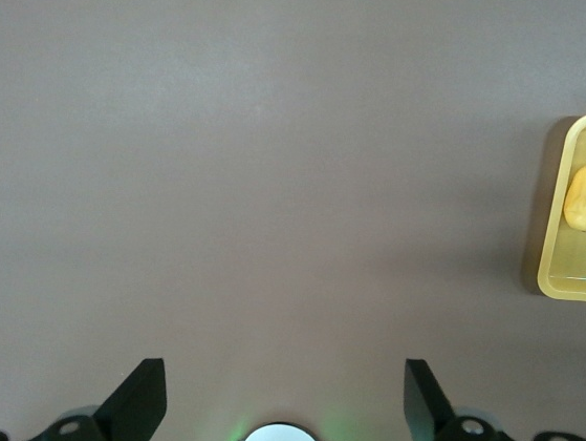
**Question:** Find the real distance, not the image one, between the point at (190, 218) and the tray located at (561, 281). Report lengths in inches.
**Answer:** Close to 22.4 in.

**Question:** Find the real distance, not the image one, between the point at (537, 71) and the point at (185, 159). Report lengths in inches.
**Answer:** Close to 20.0 in.

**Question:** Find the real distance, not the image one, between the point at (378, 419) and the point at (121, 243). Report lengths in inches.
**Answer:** Close to 20.4 in.

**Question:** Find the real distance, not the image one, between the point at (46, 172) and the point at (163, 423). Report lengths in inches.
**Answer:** Close to 18.6 in.

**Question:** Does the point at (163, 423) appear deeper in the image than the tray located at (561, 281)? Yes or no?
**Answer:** yes

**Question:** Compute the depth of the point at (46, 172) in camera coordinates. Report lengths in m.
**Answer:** Looks like 0.654 m.

